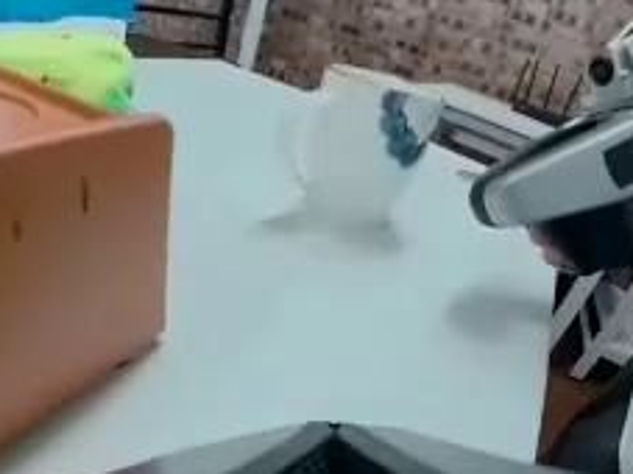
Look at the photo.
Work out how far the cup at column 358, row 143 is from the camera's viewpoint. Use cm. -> 24.0
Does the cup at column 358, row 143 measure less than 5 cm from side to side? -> no
